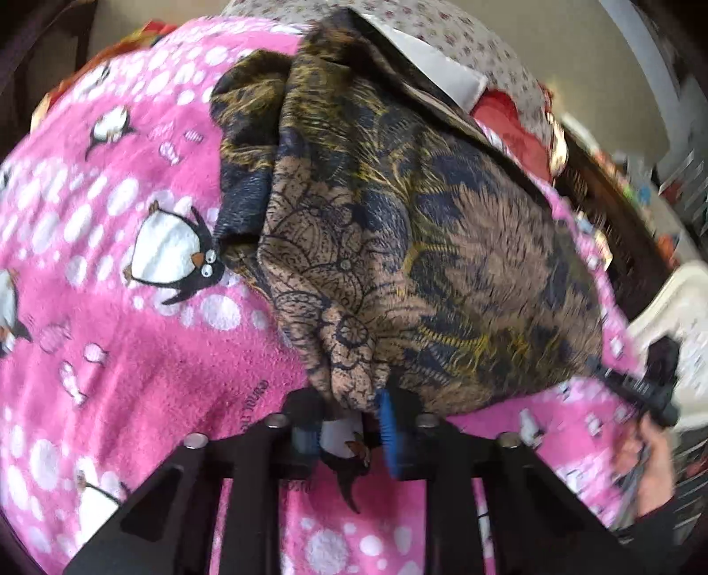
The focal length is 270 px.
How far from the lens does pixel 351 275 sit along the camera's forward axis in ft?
0.43

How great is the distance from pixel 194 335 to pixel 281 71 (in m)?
0.17

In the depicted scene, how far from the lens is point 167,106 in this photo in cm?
12.2

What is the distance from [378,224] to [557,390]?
0.796 ft

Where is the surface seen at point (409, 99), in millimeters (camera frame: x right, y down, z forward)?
(45, -158, 172)

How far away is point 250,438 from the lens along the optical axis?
67 millimetres

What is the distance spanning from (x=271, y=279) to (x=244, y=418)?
0.189 ft

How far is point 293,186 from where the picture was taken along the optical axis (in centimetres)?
11.6

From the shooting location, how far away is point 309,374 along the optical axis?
10.4 cm

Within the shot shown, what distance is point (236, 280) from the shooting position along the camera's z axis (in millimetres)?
119

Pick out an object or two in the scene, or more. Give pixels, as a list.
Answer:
- pink penguin blanket (111, 354)

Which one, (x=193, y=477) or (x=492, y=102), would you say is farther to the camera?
(x=492, y=102)

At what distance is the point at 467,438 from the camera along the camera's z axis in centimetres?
7.0

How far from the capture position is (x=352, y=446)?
0.10m

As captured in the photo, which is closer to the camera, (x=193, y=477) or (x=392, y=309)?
(x=193, y=477)

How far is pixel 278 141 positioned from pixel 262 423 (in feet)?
0.42

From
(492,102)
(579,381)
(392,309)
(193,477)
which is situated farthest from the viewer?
(492,102)

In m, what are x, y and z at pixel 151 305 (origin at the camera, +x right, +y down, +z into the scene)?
(-0.089, 0.003, 0.098)
